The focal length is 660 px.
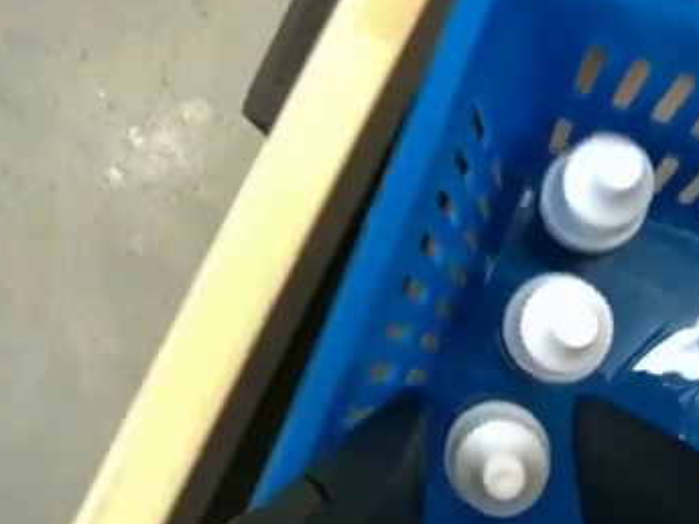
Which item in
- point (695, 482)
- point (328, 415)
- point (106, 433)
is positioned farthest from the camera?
point (106, 433)

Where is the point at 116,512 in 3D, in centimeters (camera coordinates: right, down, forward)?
(-4.8, 5.3, 14.2)

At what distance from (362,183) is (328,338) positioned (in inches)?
1.96

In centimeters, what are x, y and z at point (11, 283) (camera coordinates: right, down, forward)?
(-50.6, 3.5, 107.0)

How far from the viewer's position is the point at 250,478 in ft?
0.426

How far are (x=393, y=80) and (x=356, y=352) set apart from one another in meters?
0.066

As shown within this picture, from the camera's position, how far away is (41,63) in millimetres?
1106

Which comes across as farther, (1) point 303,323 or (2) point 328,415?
(1) point 303,323

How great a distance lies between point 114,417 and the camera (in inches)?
39.50

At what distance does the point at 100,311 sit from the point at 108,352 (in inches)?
2.45

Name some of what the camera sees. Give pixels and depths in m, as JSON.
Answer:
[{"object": "white-capped bottle", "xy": [498, 453], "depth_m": 0.094}]

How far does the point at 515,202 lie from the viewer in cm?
12.7

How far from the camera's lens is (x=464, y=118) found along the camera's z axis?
93mm

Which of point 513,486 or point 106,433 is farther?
point 106,433

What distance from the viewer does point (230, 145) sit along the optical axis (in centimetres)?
102.8

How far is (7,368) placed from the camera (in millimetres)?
1053

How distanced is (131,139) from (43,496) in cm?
54.7

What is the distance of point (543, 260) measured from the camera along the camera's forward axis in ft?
0.418
